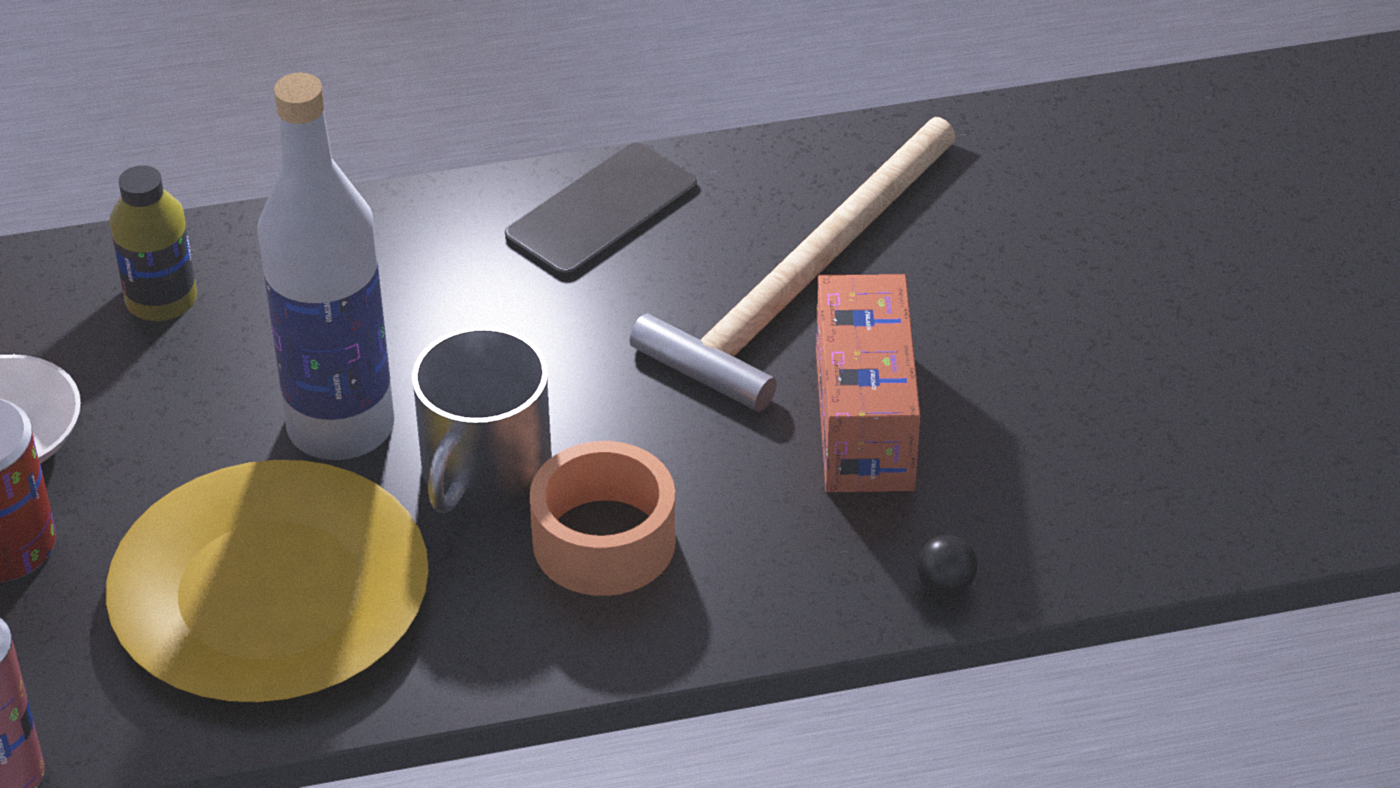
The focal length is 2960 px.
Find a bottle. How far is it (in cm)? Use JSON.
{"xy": [152, 247], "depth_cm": 210.2}
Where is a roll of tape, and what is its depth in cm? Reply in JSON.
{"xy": [599, 482], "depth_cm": 201.3}
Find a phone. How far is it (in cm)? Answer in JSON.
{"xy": [600, 209], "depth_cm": 222.4}
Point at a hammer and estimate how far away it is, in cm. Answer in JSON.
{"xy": [786, 281], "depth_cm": 214.5}
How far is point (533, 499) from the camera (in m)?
1.962
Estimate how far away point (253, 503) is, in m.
2.012
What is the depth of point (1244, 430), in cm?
207.1
